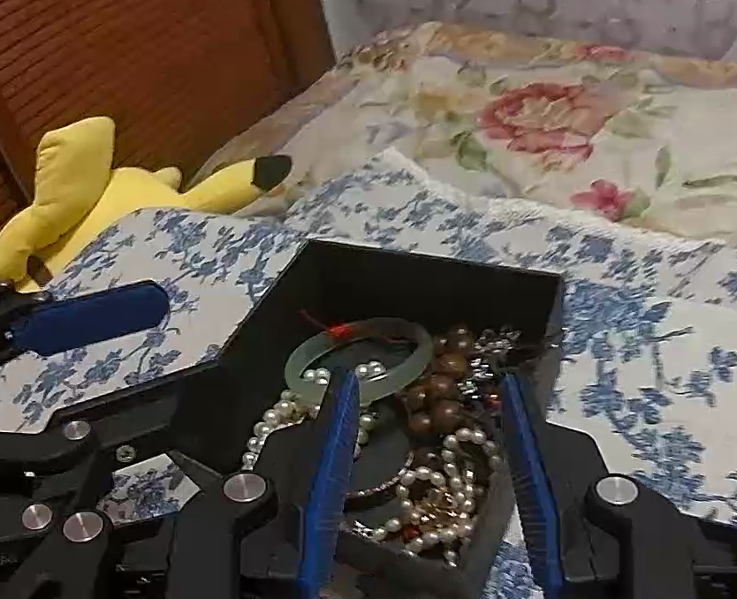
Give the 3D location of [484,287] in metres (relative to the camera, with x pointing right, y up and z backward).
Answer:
(0.051, 0.005, -0.234)

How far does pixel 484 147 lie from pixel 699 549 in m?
0.92

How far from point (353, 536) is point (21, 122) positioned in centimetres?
89.6

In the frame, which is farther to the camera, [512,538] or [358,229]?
[358,229]

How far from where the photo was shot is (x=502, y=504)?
179 mm

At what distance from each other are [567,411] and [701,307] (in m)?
0.10

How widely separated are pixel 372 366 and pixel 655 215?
61.6cm

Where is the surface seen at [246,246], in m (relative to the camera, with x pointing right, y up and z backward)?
(-0.088, 0.036, -0.383)

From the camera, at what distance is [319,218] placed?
2.227 feet

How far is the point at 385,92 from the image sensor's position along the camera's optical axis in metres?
1.10

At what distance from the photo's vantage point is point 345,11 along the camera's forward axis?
2.09 m

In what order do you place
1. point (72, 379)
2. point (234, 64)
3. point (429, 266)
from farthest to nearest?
point (234, 64), point (72, 379), point (429, 266)

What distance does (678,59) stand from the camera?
1.00m

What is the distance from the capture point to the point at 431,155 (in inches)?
36.44

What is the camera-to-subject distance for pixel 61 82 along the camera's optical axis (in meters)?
0.79

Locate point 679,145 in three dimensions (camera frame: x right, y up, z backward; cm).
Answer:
(53.7, 26.3, -80.8)

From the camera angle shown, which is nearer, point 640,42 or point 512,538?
point 512,538

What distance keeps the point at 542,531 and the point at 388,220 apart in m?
0.64

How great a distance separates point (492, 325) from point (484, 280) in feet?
0.08

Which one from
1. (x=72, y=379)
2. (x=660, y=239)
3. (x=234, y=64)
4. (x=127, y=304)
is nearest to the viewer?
(x=127, y=304)

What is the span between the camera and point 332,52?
2176 mm

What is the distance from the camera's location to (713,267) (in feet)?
1.67

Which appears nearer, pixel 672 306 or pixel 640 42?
pixel 672 306
